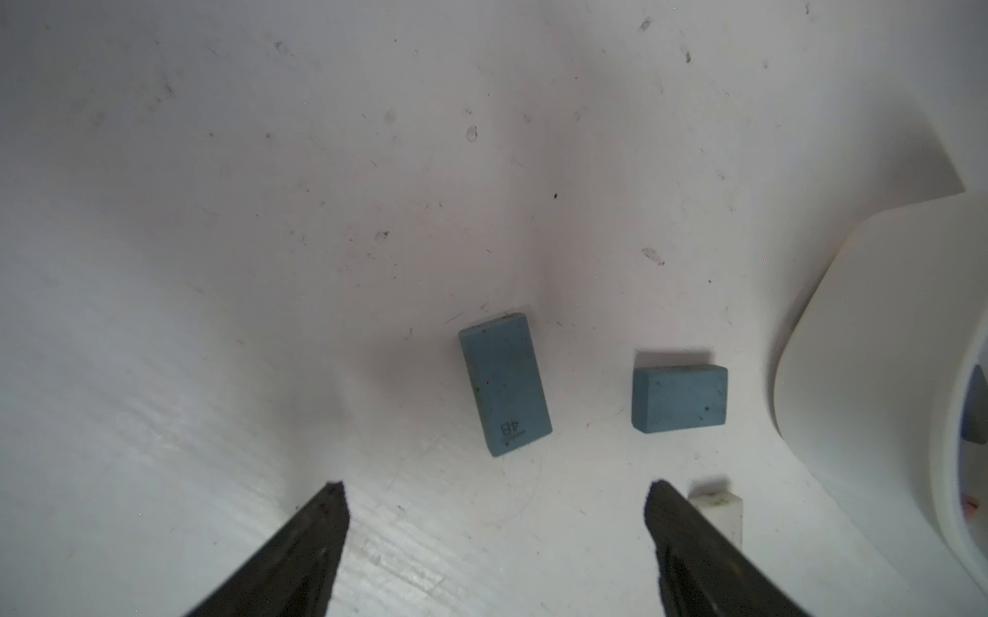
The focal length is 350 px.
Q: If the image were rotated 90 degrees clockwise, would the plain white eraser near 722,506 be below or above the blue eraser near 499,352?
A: below
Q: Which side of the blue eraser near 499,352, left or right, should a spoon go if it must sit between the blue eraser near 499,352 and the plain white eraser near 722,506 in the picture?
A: right
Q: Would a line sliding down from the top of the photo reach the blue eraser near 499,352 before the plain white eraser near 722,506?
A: yes
